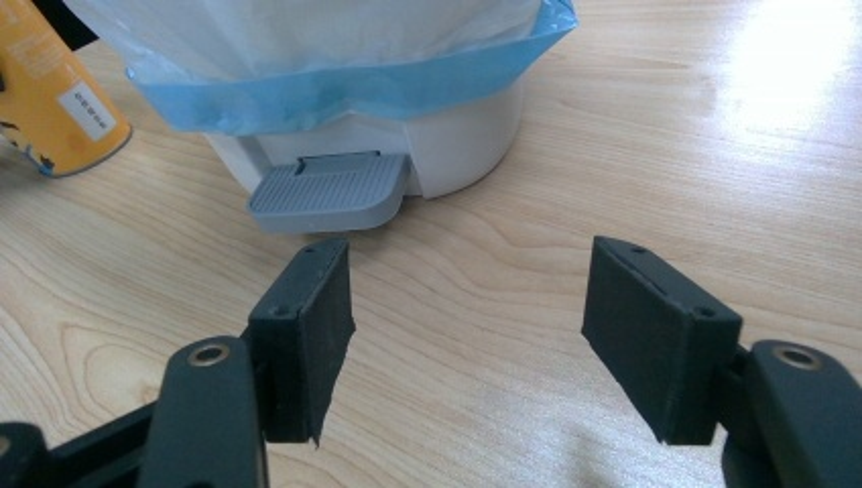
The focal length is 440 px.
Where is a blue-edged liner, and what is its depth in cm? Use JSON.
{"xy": [283, 104], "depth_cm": 16.2}
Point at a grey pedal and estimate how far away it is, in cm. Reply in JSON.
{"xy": [330, 194], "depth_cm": 18.2}
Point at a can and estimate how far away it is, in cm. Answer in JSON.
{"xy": [64, 125], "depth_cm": 29.1}
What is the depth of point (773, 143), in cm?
19.6
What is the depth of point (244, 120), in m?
0.170
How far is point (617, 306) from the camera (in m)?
0.090
